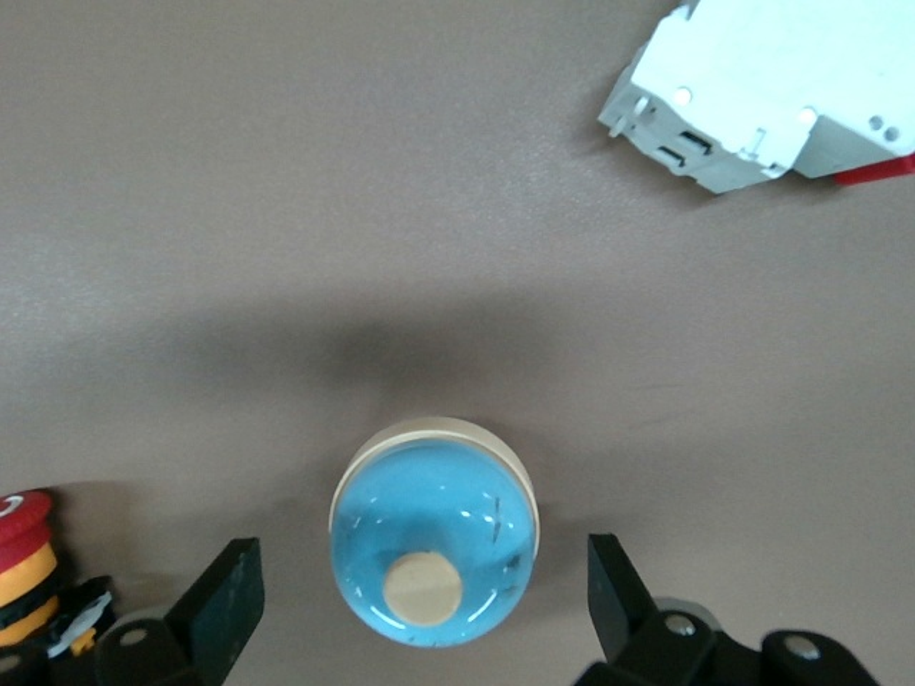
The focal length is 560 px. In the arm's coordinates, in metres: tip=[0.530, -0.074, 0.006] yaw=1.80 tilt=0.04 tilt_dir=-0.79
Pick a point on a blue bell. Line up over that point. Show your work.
Blue bell: at (436, 532)
Going straight down, the gripper lands at: (424, 546)
Offset right in the image ≈ 0.006 m
Offset up in the image ≈ 0.015 m
Image right, in the arm's axes = (cos(yaw), sin(yaw)) = (cos(1.80), sin(1.80)) = (-0.227, 0.974)
Image up, in the arm's axes = (-sin(yaw), cos(yaw)) = (-0.974, -0.227)
Move = offset right × image right + offset up × image up = 0.006 × (-0.227, 0.974) + 0.015 × (-0.974, -0.227) = (-0.016, 0.002) m
Target = tip + move = (0.530, -0.074) + (-0.016, 0.002) = (0.514, -0.072) m
Distance to move = √((-0.016)² + 0.002²) = 0.016 m
Lined up before the move (within 0.02 m)? 0.016 < 0.02, so yes
